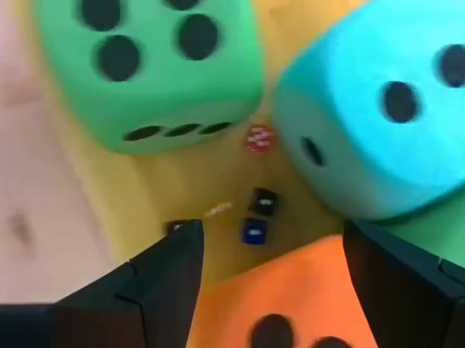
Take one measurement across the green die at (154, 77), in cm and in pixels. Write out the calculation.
Real span ≈ 7.7 cm
Edges: (54, 77), (265, 77)
Span in pixels = 265 - 54 = 211 px
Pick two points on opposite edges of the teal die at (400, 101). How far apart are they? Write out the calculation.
Real span ≈ 7.7 cm
Edges: (340, 21), (462, 185)
Span in pixels = √((462 - 340)² + (185 - 21)²) = 204 px
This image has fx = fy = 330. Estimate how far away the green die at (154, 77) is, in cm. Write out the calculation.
Distance from the camera = focal length × real span / span in pixels = 330 × 7.7 / 211 = 12.0 cm
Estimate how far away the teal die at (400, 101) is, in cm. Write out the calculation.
Distance from the camera = focal length × real span / span in pixels = 330 × 7.7 / 204 = 12.5 cm
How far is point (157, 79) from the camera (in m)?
0.12
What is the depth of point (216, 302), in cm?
12.1
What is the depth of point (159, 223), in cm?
19.1
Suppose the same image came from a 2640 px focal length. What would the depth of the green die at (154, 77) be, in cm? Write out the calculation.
Distance from the camera = focal length × real span / span in pixels = 2640 × 7.7 / 211 = 96.3 cm
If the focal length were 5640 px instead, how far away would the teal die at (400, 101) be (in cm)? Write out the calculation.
Distance from the camera = focal length × real span / span in pixels = 5640 × 7.7 / 204 = 212.9 cm
